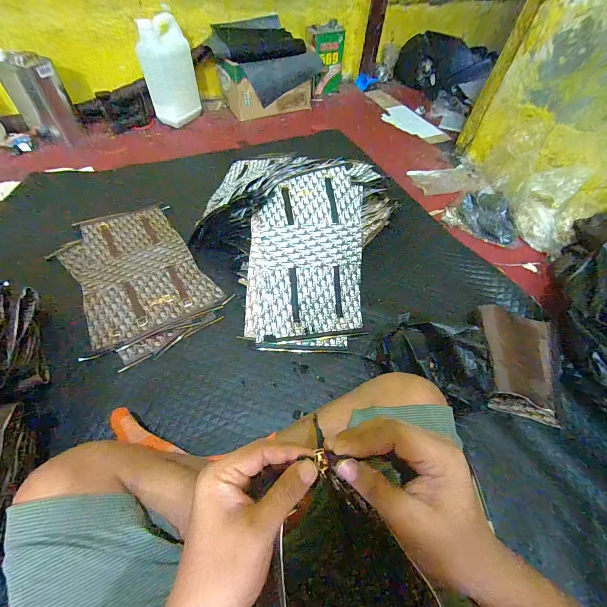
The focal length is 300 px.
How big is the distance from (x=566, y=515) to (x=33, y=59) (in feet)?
6.340

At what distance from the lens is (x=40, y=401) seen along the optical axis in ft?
1.692

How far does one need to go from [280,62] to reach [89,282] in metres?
1.372

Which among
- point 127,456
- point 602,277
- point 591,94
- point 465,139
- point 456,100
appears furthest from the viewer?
point 456,100

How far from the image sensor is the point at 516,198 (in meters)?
0.970

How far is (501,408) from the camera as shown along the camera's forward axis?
0.667 m

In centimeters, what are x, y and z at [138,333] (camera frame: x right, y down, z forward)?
(-37.3, 6.9, 67.0)

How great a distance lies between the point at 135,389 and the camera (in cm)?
60.9

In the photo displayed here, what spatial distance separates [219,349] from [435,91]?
193.3 cm

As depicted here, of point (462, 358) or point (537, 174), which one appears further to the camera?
point (537, 174)

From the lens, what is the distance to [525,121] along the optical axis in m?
1.021

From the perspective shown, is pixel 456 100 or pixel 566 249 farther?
pixel 456 100

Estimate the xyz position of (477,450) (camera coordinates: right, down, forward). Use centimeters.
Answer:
(36.7, 31.0, 62.6)

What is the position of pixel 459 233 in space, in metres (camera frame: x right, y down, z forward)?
(0.533, -0.238, 1.012)

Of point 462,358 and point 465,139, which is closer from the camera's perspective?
point 462,358

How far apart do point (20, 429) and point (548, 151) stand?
155.6 cm

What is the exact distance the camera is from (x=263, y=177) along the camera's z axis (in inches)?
31.28

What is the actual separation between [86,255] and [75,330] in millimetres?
212

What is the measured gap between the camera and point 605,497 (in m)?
0.581

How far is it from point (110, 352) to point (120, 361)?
2.9 centimetres

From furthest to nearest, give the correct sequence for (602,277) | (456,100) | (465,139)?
(456,100)
(465,139)
(602,277)

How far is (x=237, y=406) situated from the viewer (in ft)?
2.000

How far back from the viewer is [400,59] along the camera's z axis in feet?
5.691
